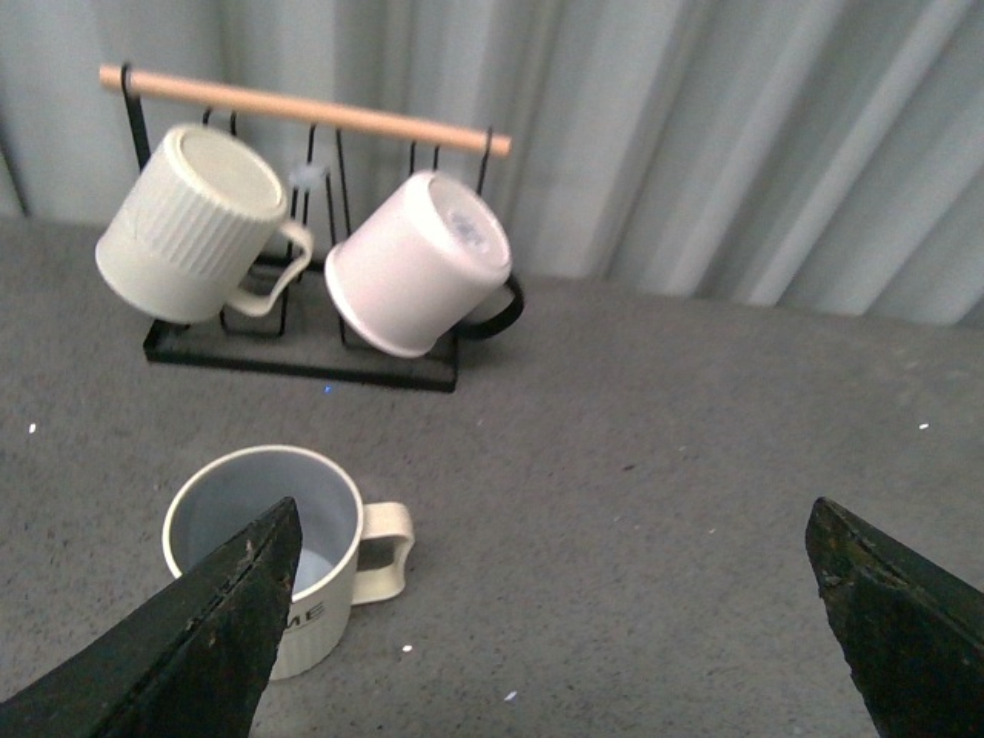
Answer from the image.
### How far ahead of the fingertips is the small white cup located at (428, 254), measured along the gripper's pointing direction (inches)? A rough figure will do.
11 in more.

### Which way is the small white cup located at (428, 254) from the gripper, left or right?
Left.

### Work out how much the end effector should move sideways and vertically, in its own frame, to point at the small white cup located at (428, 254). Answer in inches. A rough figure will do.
Move 2 in left and 2 in down.

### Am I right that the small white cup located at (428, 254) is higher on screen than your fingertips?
Yes.

